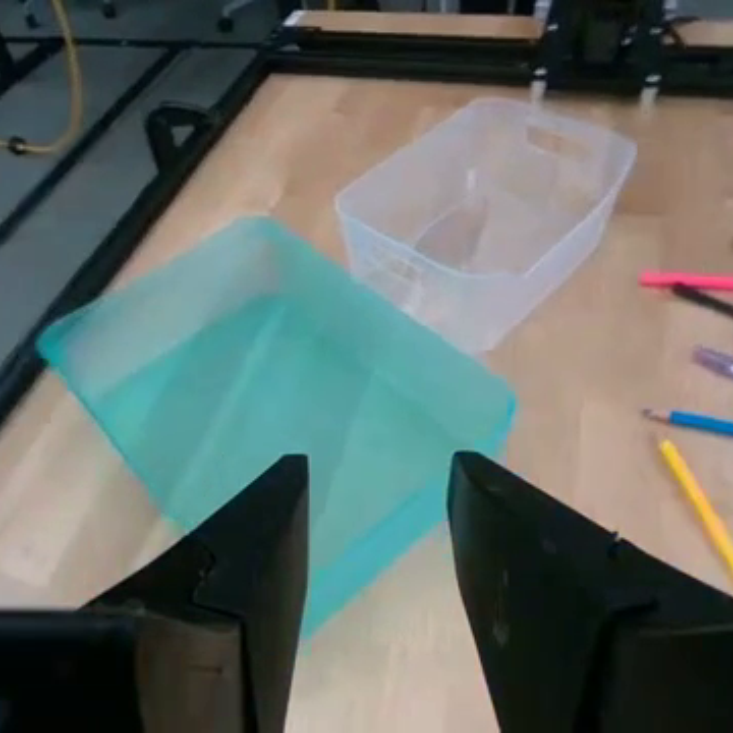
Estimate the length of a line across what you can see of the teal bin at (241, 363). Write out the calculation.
Real size ≈ 19.1 cm
Edge pixels: (167, 515), (361, 286)
Apparent size = √((361 - 167)² + (515 - 286)²) = 300 px
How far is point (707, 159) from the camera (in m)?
0.580
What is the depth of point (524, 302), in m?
0.461
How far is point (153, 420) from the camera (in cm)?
45.7
